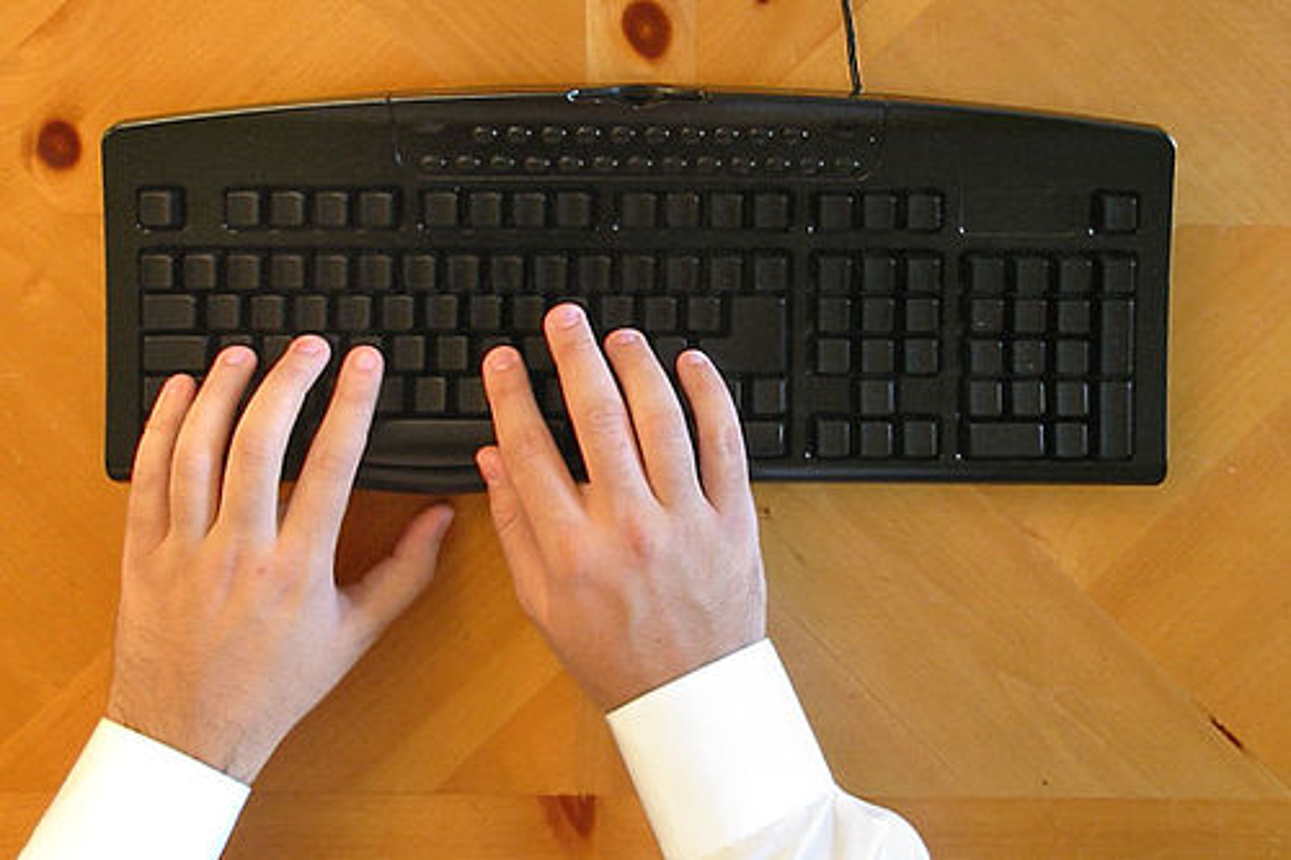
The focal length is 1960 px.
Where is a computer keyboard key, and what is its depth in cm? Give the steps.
Pixel: (427, 442)
Endpoints: (367, 445), (494, 437)
Size in the image = sqrt((494 - 367)^2 + (445 - 437)^2) = 127 px
Real size: about 5.6 cm
Depth = focal length * real size / size in the image = 1960 * 5.6 / 127 = 86.4 cm
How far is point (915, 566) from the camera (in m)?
0.907
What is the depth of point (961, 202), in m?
0.870
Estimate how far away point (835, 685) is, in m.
0.909
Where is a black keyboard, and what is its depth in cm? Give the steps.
Pixel: (685, 251)
Endpoints: (112, 236), (1165, 298)
Size in the image = sqrt((1165 - 112)^2 + (298 - 236)^2) = 1055 px
Real size: about 46.8 cm
Depth = focal length * real size / size in the image = 1960 * 46.8 / 1055 = 86.9 cm
